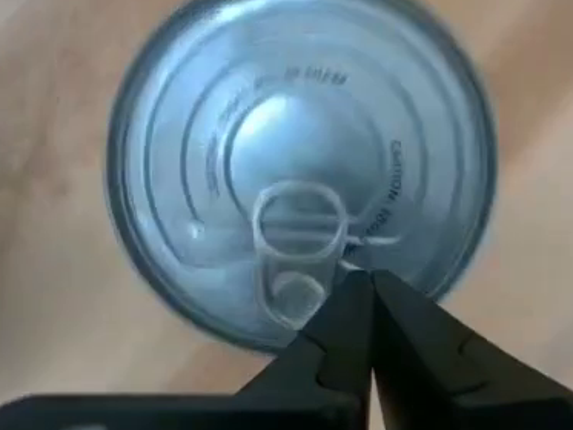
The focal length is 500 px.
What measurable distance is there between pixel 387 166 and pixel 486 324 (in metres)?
0.057

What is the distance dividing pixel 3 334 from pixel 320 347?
0.384ft

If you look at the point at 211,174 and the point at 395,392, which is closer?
the point at 395,392

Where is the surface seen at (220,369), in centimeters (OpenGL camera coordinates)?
(-1.9, -4.4, -14.6)

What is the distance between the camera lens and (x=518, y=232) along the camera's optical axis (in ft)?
0.453

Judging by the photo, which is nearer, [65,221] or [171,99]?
[171,99]

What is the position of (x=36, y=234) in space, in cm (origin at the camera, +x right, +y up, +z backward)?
(-7.0, -0.5, -14.7)

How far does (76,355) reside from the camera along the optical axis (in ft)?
0.485

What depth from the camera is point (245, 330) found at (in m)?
0.120

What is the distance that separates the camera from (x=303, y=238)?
11.7 centimetres

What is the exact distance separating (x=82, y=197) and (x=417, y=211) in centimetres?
9.3

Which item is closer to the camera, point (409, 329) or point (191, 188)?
point (409, 329)

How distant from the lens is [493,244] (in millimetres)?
138

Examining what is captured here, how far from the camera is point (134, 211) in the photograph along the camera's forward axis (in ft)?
0.406

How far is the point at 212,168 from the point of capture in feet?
0.399

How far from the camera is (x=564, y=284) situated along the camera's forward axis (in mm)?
138

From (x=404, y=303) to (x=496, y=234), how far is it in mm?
67

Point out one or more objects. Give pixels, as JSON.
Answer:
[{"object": "pull ring", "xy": [298, 238]}]
